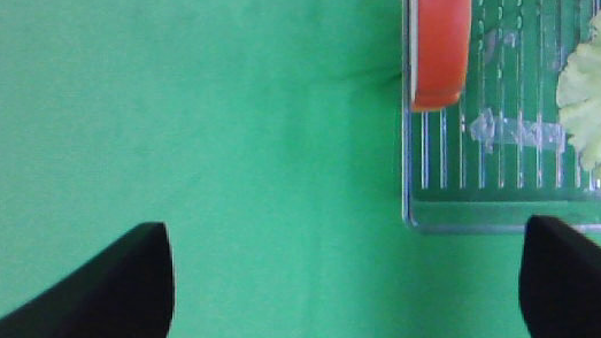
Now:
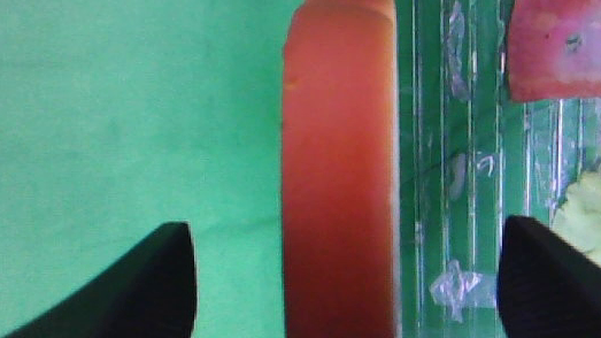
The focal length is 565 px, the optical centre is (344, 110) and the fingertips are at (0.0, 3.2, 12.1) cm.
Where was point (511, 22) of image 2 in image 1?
out of view
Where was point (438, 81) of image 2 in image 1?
out of view
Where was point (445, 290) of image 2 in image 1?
[480, 129]
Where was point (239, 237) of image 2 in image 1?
[334, 85]
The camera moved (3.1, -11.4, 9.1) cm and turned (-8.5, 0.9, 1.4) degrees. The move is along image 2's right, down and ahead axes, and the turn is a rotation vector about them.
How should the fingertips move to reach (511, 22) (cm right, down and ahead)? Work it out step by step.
Match in image 1: out of view, so can't triangulate
Depth by eye ~ 22.0 cm
Right of the camera = (x - centre x) * depth / focal length = (511 - 344) * 22.0 / 565 = 6.5 cm
Down from the camera = (y - centre y) * depth / focal length = (22 - 110) * 22.0 / 565 = -3.4 cm
From the fingertips = (right, down, depth) - fingertips = (6.5, -3.4, 22.0) - (0.0, 3.2, 12.1) = (6.5, -6.6, 9.9) cm
Is that point where the fingertips would close? no
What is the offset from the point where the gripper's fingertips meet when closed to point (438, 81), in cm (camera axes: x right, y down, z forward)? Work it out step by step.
Match in image 1: out of view, so can't triangulate
Depth by eye ~ 22.5 cm
Right of the camera = (x - centre x) * depth / focal length = (438 - 344) * 22.5 / 565 = 3.7 cm
Down from the camera = (y - centre y) * depth / focal length = (81 - 110) * 22.5 / 565 = -1.2 cm
From the fingertips = (right, down, depth) - fingertips = (3.7, -1.2, 22.5) - (0.0, 3.2, 12.1) = (3.7, -4.4, 10.4) cm
Is that point where the fingertips would close? no
